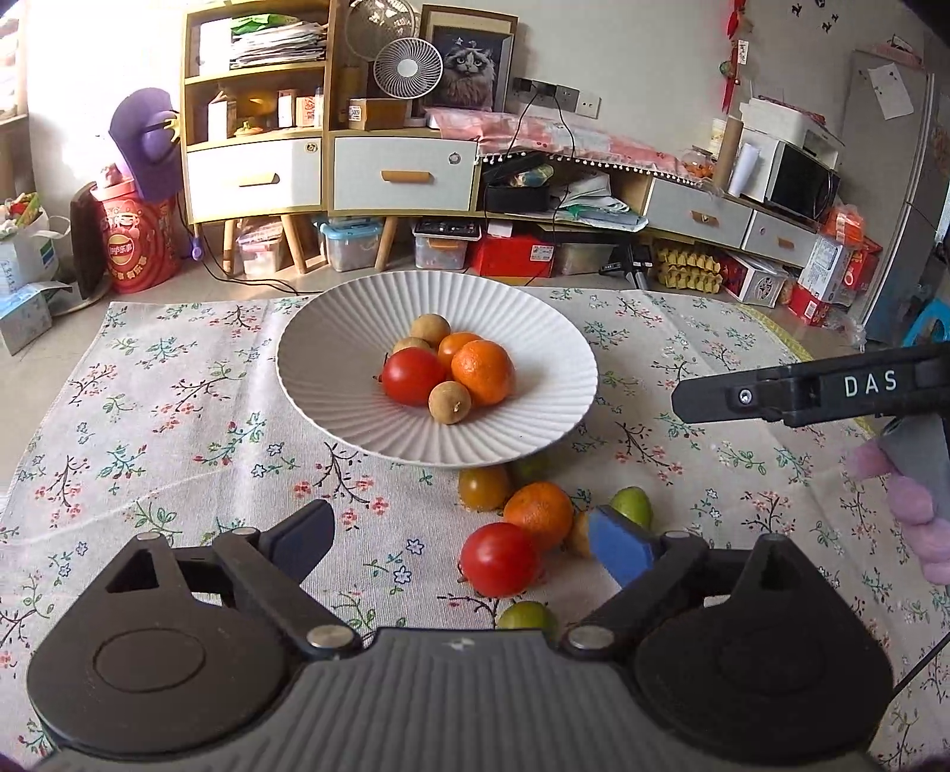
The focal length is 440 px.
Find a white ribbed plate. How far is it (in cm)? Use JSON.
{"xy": [331, 350], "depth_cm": 29.3}
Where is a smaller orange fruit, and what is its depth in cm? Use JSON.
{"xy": [453, 347], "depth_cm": 30.0}
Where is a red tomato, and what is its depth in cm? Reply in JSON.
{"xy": [499, 561], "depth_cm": 18.5}
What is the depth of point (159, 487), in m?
0.22
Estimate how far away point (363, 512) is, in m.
0.23
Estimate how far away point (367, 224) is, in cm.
113.4
